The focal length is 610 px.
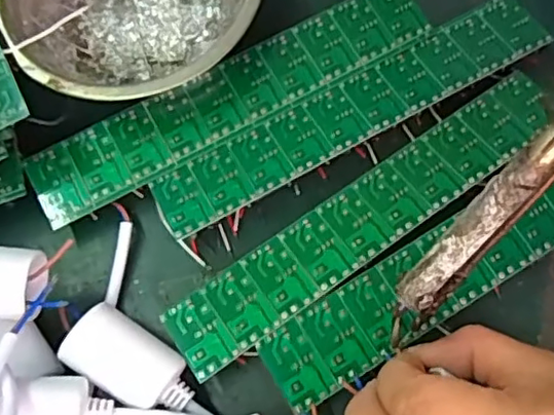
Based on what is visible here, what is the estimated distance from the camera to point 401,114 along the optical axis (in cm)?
28.5

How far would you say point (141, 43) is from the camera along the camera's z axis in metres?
0.33

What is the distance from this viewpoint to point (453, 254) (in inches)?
8.49

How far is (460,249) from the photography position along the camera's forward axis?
215mm

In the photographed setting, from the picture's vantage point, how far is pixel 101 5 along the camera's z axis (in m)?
0.34

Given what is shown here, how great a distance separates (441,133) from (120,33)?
0.18m

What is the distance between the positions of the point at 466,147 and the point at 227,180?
0.11 metres

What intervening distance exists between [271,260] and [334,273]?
28 mm

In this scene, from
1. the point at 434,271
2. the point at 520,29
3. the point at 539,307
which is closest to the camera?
the point at 434,271

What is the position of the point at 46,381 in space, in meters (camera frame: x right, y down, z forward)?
(-0.085, 0.065, 0.237)

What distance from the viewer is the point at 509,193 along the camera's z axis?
206 mm

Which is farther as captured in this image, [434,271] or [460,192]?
[460,192]

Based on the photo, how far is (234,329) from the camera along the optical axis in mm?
258

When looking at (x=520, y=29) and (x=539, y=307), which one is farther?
(x=520, y=29)

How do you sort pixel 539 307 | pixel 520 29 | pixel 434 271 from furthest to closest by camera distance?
pixel 520 29, pixel 539 307, pixel 434 271

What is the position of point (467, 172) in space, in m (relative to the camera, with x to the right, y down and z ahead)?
(0.087, -0.016, 0.270)

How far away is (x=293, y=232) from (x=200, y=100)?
8.2 centimetres

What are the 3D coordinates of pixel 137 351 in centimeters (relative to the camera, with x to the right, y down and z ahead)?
(-5.5, 5.8, 25.2)

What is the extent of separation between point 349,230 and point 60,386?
0.428 ft

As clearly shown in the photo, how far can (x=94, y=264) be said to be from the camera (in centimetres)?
29.3

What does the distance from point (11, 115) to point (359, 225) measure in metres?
0.15

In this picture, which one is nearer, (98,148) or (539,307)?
(539,307)

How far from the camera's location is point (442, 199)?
0.873 feet
